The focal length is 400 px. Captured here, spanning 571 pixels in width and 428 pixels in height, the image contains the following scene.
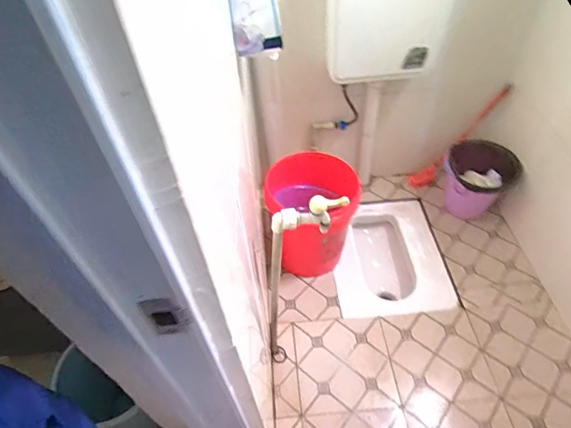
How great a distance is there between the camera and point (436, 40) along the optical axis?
1180mm

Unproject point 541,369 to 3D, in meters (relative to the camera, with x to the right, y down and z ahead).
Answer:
(0.776, 0.471, 1.205)

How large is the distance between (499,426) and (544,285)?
1.672 feet

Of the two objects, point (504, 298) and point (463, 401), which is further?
point (504, 298)

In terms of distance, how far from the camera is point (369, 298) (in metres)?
1.426

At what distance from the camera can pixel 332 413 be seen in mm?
1176

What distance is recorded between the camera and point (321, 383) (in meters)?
1.234

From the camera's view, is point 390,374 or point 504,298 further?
point 504,298

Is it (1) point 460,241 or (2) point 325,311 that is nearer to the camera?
(2) point 325,311

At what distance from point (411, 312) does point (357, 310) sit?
7.20 inches

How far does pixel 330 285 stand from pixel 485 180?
2.323 ft

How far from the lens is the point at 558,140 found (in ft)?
4.577

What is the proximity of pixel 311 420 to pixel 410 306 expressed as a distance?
0.505 meters

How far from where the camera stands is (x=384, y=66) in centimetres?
122.1

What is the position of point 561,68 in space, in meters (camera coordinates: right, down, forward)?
(0.918, -0.484, 1.327)

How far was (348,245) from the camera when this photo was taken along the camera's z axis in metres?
1.593

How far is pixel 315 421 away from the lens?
1165 millimetres

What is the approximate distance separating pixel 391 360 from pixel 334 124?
0.840 metres

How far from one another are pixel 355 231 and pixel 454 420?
2.476 feet

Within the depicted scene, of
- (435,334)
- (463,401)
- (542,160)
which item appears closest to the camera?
(463,401)

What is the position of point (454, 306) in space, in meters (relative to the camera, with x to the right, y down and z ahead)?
(0.581, 0.319, 1.368)

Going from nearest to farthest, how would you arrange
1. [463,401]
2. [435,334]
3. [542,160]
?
[463,401]
[435,334]
[542,160]

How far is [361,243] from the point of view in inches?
64.04
